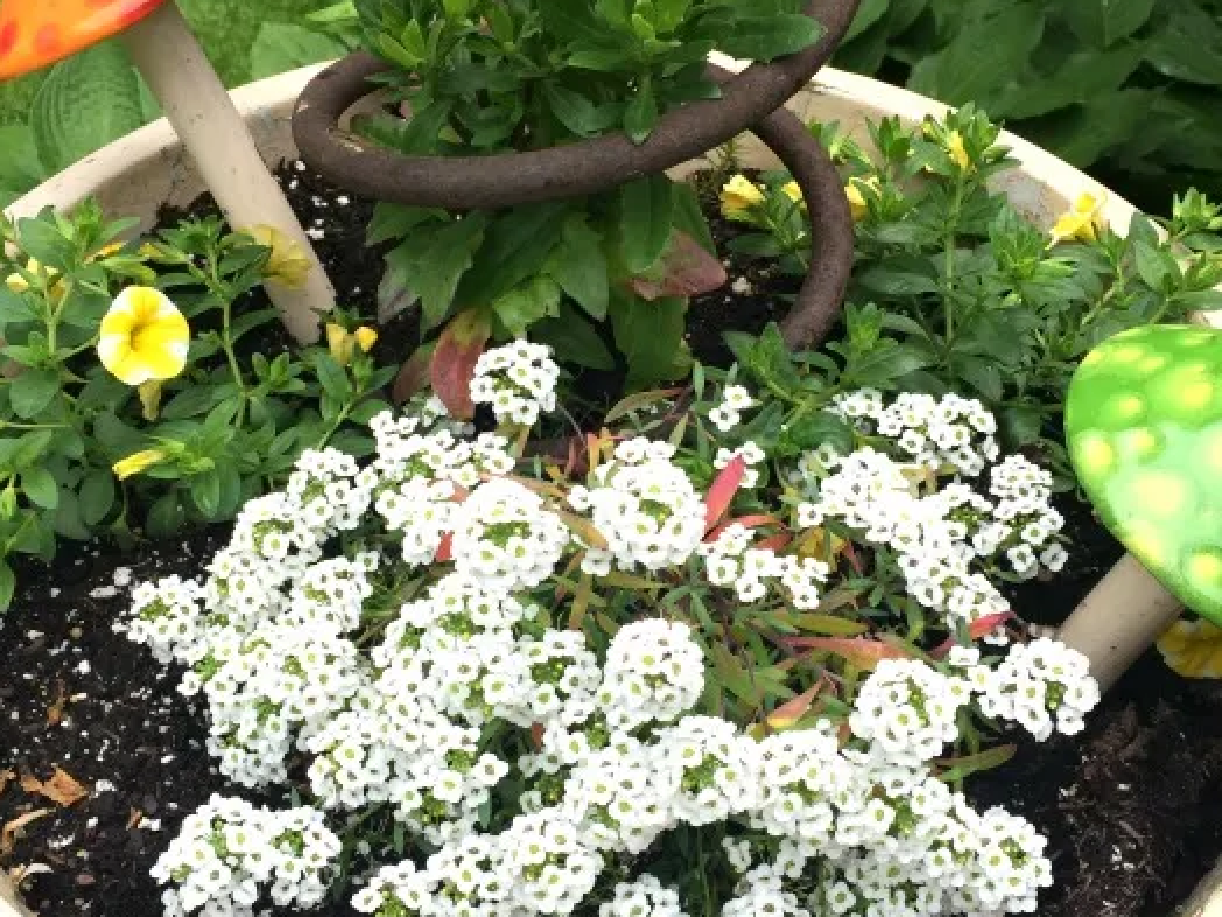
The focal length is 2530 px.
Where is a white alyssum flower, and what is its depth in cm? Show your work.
Location: (616, 712)
Opposite edges: (127, 628), (1078, 726)
Apparent span = √((1078 − 127)² + (726 − 628)²) = 956 px
Actual span ≈ 28.1 cm
Depth = focal length × actual span / apparent span = 2530 × 28.1 / 956 = 74.4 cm
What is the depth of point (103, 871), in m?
0.769
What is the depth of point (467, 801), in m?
0.743
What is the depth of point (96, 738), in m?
0.803
